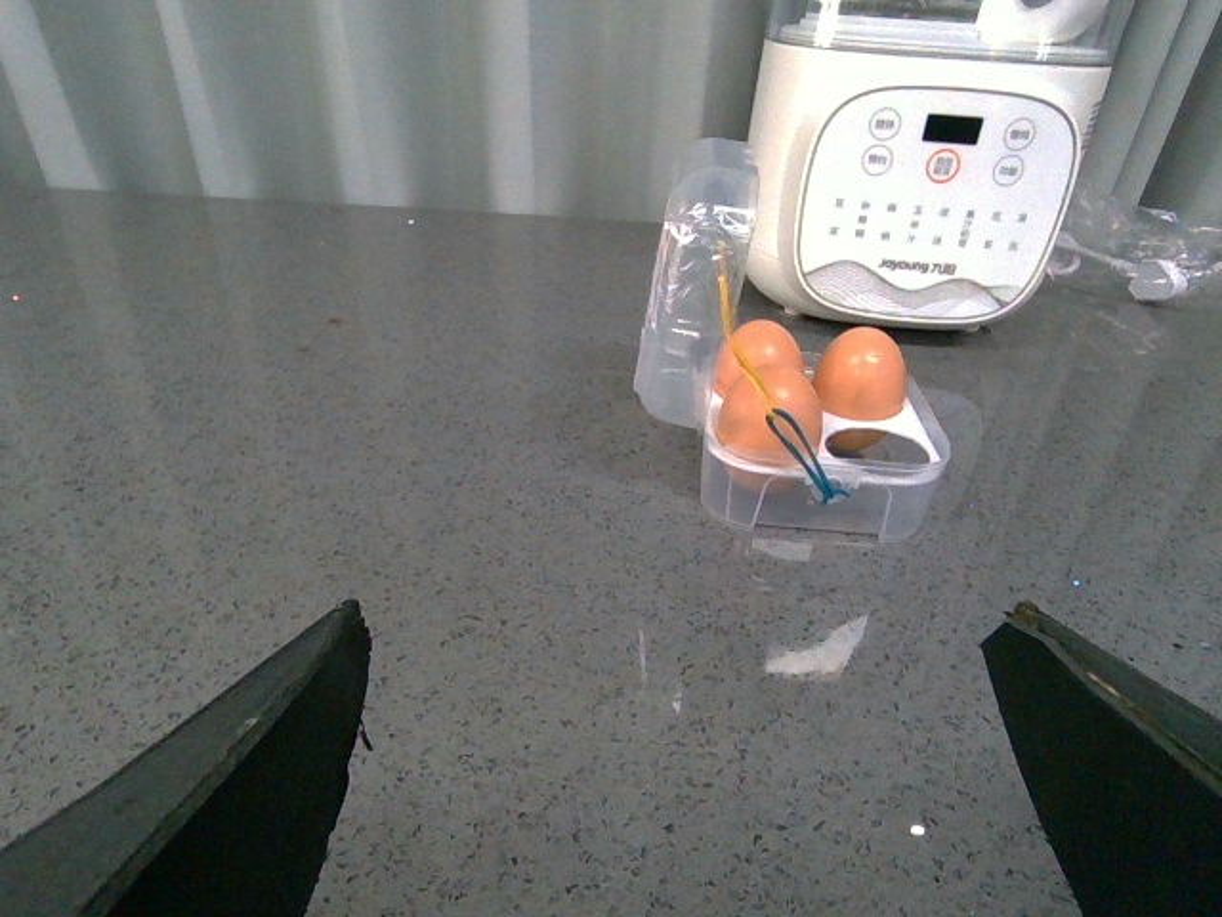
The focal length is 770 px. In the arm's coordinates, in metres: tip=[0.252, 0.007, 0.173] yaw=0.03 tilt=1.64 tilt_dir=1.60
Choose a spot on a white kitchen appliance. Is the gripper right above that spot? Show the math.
White kitchen appliance: pixel (923, 125)
Spot straight below the gripper: below the image
Offset right in the image ~ 0.167 m
Offset up in the image ~ 0.382 m
Image right, in the arm's axes = (cos(yaw), sin(yaw)) = (cos(0.03), sin(0.03)) = (1.000, 0.030)
Image up, in the arm's axes = (-sin(yaw), cos(yaw)) = (-0.030, 1.000)
Move = offset right * image right + offset up * image up = 0.167 * (1.000, 0.030) + 0.382 * (-0.030, 1.000) = (0.156, 0.387) m
Target = tip + move = (0.252, 0.007) + (0.156, 0.387) = (0.408, 0.394) m
Length of the move = sqrt(0.156**2 + 0.387**2) = 0.417 m
Lined up (within 0.02 m)? 0.417 >= 0.02, so no
